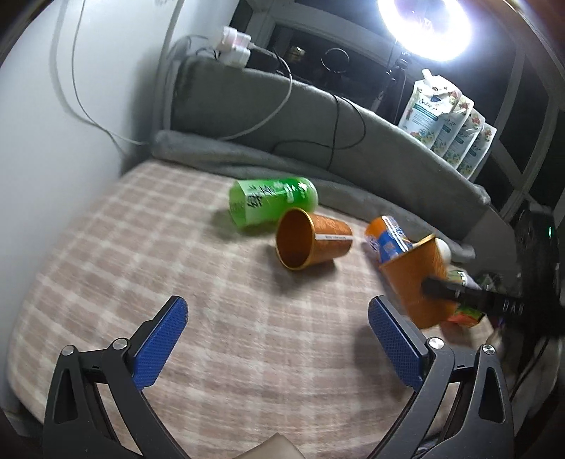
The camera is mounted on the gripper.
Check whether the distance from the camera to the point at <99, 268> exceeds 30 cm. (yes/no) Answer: no
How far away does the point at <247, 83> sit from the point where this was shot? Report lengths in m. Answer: Roughly 0.311 m from the viewpoint.
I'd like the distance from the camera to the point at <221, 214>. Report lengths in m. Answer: 0.292 m or so.
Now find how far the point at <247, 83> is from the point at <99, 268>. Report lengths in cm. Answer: Approximately 35.8 cm.
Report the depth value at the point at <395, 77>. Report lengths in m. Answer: Roughly 0.332 m.
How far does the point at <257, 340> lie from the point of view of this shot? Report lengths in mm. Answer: Its depth is about 181 mm.
